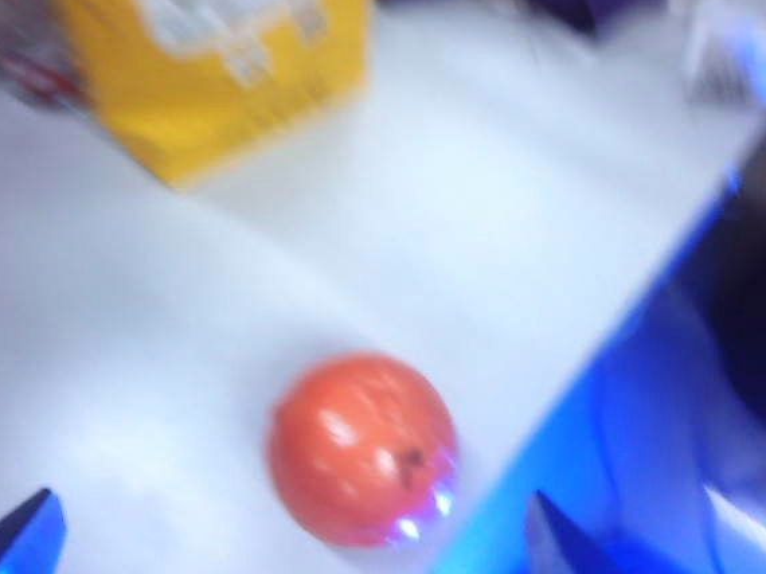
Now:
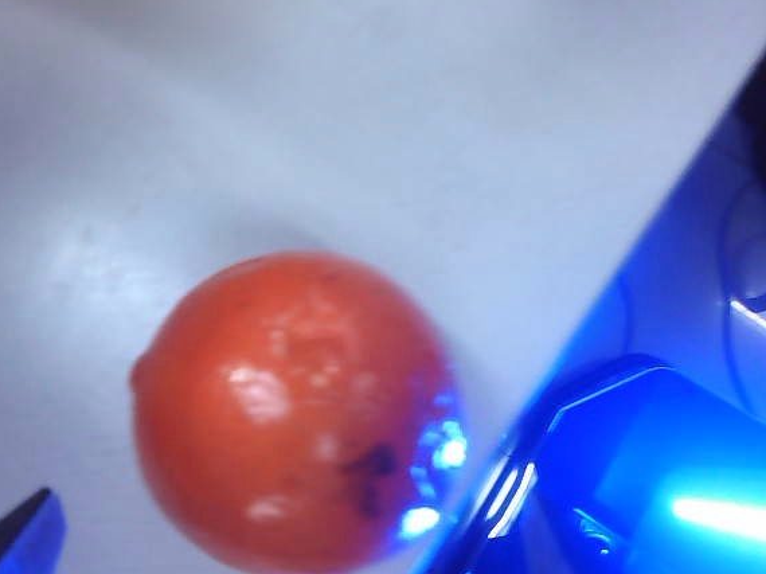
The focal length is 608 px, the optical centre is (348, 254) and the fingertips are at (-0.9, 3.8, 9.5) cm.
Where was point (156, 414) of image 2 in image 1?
[291, 431]
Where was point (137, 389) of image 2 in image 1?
[279, 415]
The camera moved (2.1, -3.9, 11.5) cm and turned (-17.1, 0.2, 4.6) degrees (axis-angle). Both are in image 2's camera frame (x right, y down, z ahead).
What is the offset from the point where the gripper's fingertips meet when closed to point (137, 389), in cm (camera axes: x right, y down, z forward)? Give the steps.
In image 1: (279, 415)
Lens distortion: small
With the camera's turn undone = (279, 415) rotated by (17.1, -0.2, -4.6) degrees = (285, 235)
Disparity in y = 235 - 389 = -154 px
Pixels from centre = 235 - 254 = -19 px
Depth = (focal length × move down - pixels from centre × move ahead) / disparity = (608 × (-3.9) - (-19) × 11.5) / (-154) = (-2371.2 - (-218.5)) / (-154) = -2152.7 / (-154) = 14.0 cm
Right of the camera = (x - centre x) × depth / focal length = (137 - 348) × 14.0 / 608 = -4.9 cm
Down from the camera = (y - centre y) × depth / focal length = (389 - 254) × 14.0 / 608 = 3.1 cm
From the fingertips = (right, down, depth) - fingertips = (-4.9, 3.1, 14.0) - (-0.9, 3.8, 9.5) = (-4.0, -0.7, 4.5) cm
Between the fingers? no
